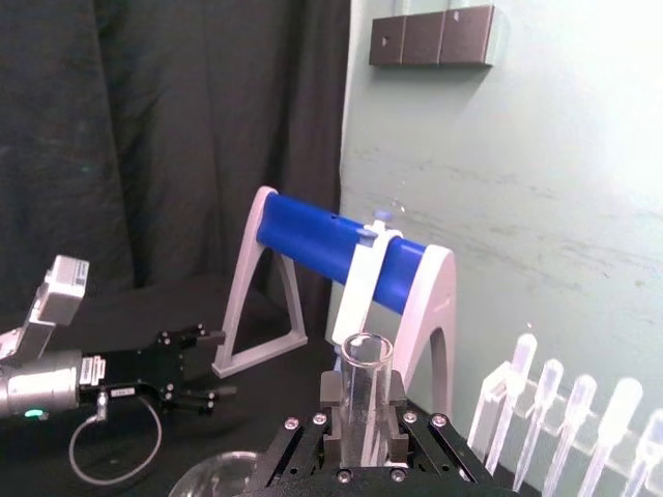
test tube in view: yes
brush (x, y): no brush visible
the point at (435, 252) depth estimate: 0.375 meters
